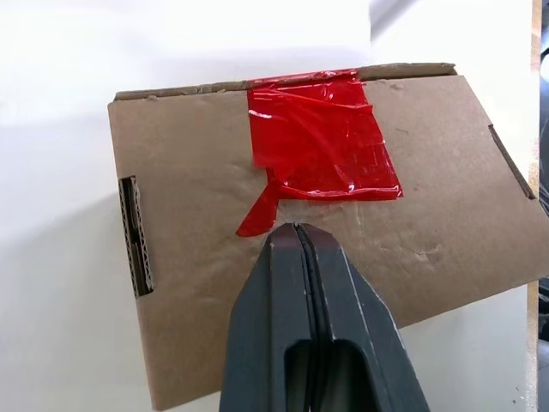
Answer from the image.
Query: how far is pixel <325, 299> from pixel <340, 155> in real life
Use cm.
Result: 7.1 cm
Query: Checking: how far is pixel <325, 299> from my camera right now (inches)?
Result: 2.5 in
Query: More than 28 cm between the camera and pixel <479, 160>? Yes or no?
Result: no
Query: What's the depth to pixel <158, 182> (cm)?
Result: 10.8 cm
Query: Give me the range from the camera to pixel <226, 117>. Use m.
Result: 0.120 m
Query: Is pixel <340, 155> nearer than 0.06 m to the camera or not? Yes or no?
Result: no
